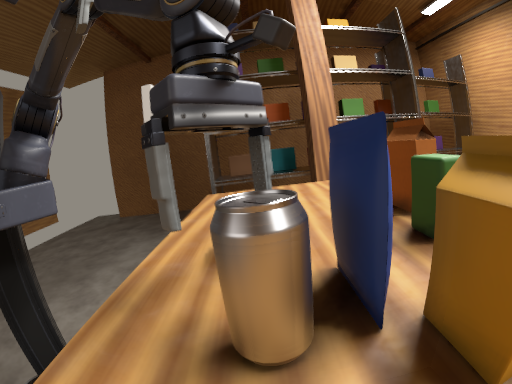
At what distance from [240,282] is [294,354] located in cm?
7.4

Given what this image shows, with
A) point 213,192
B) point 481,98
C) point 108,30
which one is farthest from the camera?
point 481,98

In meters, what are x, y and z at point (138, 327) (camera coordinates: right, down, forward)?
(-0.124, 0.143, 0.227)

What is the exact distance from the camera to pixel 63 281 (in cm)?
198.3

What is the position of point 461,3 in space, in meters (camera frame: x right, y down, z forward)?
(3.335, -3.059, 2.420)

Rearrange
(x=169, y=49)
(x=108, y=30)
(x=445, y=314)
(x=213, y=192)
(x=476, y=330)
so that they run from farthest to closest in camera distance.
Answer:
(x=169, y=49) → (x=108, y=30) → (x=213, y=192) → (x=445, y=314) → (x=476, y=330)

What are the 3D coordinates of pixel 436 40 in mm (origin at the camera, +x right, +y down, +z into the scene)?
(3665, -3076, 3701)

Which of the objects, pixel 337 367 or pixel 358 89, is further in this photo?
pixel 358 89

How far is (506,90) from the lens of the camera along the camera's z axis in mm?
2396

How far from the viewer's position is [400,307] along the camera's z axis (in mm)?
208

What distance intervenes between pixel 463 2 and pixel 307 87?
11.933 ft

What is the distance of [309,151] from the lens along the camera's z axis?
2.303 metres

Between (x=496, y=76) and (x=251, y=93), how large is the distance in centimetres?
476.2

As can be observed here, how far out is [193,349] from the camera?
19.5 centimetres

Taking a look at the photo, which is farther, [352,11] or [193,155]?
[193,155]

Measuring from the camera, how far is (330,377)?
0.483ft

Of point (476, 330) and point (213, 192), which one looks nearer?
point (476, 330)

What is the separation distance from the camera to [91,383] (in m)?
0.140

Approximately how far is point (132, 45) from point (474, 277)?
4.849m

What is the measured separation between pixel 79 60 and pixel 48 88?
478.8 cm

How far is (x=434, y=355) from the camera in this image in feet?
0.447

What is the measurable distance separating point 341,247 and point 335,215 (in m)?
0.034

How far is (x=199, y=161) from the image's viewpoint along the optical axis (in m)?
4.797
